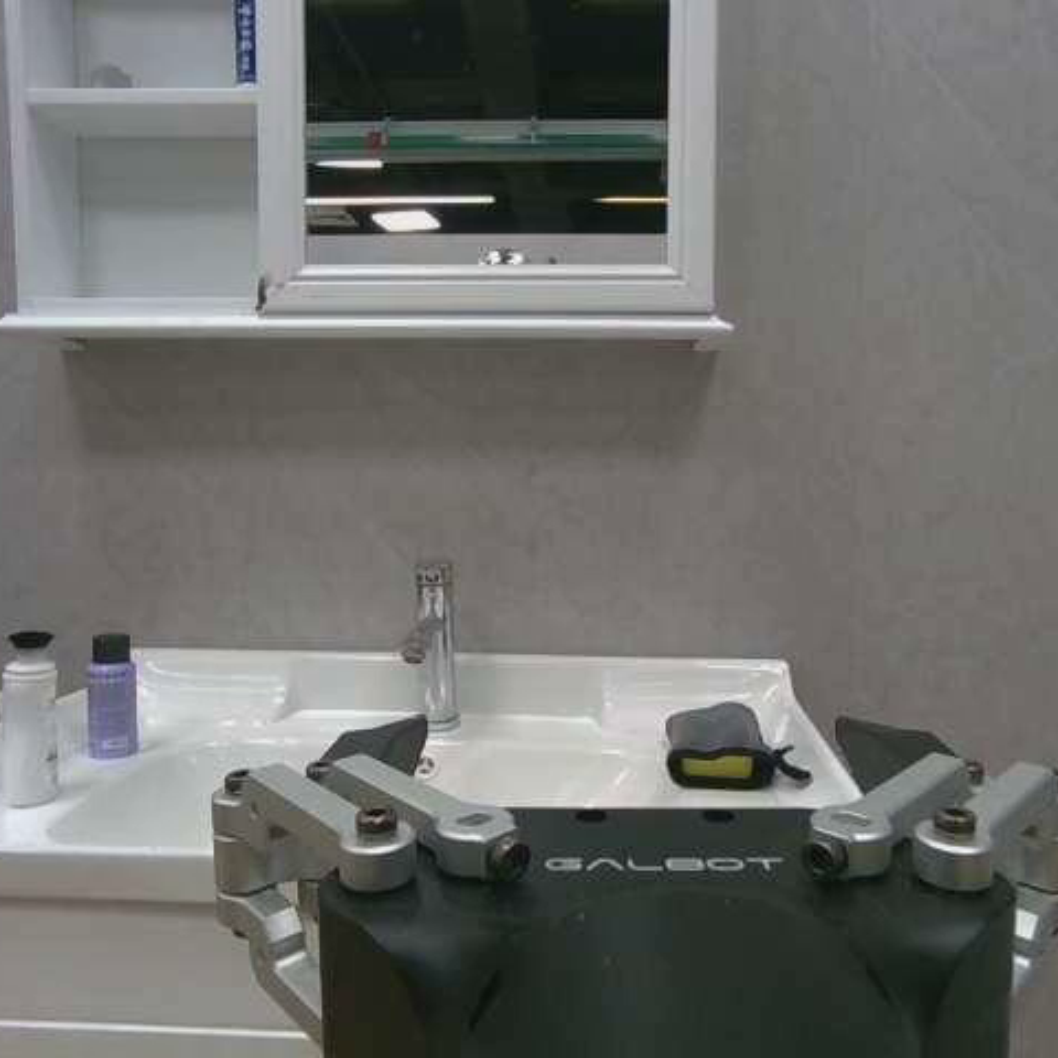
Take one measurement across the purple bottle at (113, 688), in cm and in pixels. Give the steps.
Physical size ≈ 12.3 cm
Endpoints: (113, 633), (113, 757)
Apparent size = 757 − 633 = 124 px
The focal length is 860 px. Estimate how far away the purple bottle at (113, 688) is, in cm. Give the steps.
Depth = focal length × physical size ÷ apparent size = 860 × 12.3 ÷ 124 = 85.3 cm
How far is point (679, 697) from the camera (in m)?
0.98
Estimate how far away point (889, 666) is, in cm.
101.3
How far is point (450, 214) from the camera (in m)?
0.92
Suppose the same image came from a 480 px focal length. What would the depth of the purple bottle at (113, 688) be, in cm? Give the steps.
Depth = focal length × physical size ÷ apparent size = 480 × 12.3 ÷ 124 = 47.6 cm
